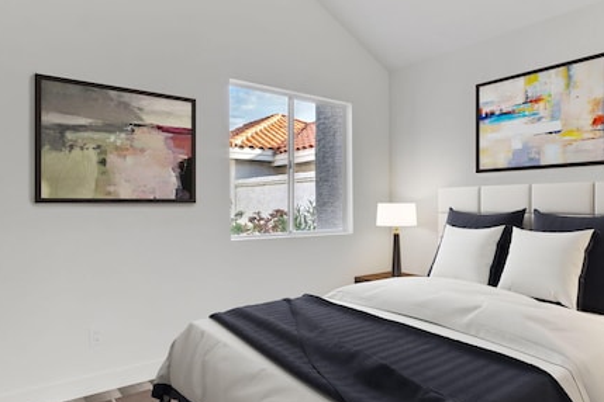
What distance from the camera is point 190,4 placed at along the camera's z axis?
3.22 metres

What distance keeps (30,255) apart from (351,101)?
271 centimetres

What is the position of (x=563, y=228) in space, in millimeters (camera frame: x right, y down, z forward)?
(1572, 165, 2584)

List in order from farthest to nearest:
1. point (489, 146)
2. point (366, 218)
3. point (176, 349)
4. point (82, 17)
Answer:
1. point (366, 218)
2. point (489, 146)
3. point (82, 17)
4. point (176, 349)

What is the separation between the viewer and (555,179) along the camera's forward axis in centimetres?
301

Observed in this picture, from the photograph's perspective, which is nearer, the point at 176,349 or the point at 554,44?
the point at 176,349

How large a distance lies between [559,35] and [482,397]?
8.88ft

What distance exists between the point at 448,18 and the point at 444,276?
1.99 metres

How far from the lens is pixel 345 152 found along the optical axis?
13.7 ft

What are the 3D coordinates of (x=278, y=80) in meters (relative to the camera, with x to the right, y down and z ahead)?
(-0.18, -0.96, 3.65)

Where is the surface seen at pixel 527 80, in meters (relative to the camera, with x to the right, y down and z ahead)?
(1.64, -0.88, 3.17)

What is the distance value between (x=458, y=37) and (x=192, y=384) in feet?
10.3

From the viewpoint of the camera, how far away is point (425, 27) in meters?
3.62

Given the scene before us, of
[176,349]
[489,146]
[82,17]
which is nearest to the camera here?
[176,349]

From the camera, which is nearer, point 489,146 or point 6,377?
point 6,377

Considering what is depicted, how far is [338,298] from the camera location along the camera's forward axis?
263 cm

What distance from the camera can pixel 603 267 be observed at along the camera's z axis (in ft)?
7.68

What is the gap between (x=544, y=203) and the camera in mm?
2955

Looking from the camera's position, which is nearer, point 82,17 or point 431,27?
point 82,17

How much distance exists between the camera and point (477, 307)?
79.0 inches

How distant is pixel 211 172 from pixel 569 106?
8.27ft

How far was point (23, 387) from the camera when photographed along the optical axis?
265 cm

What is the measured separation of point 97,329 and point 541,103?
130 inches
